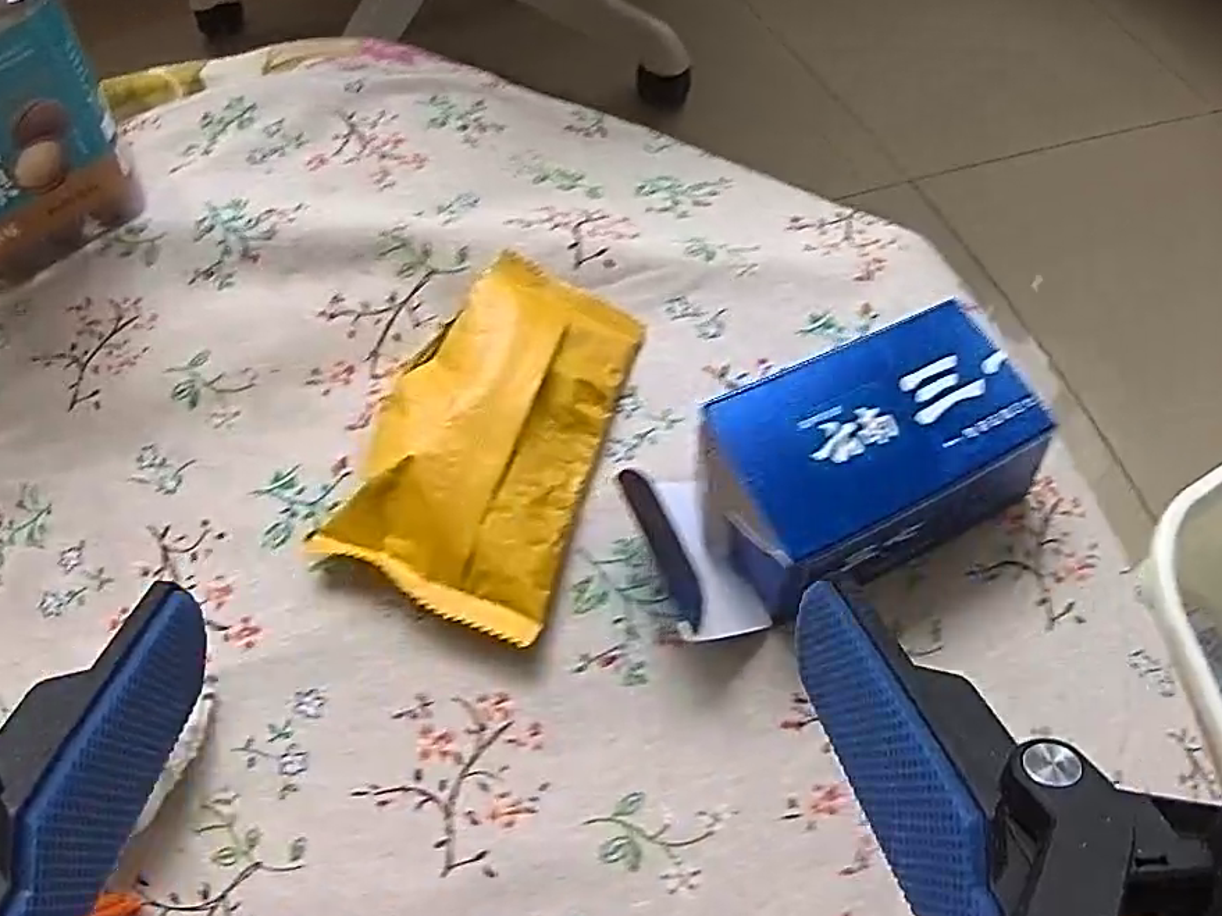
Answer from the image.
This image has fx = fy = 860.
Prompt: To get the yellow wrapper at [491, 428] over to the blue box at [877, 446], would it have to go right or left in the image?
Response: right

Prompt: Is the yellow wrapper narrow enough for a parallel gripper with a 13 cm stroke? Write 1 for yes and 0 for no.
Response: 1

